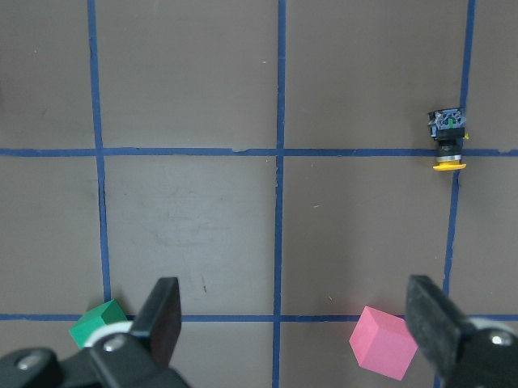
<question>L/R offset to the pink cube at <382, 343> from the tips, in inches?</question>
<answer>The horizontal offset in the image from the tool tip to the pink cube at <382, 343> is 5.1 in right.</answer>
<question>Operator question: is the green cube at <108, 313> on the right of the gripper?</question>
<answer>no</answer>
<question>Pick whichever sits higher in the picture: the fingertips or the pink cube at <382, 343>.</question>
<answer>The fingertips are higher in the picture.</answer>
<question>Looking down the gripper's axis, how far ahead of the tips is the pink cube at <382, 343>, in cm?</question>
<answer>Only counting the approach direction, the pink cube at <382, 343> is forward of the fingertip plane by 28.2 cm.</answer>
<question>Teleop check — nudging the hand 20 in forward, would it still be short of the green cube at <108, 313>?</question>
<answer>no</answer>
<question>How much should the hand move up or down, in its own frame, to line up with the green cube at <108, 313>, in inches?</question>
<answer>The up/down move of the end effector in its own frame that lines it up with the green cube at <108, 313> is 7.4 in down.</answer>
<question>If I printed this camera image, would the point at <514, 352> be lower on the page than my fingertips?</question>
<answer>Yes.</answer>
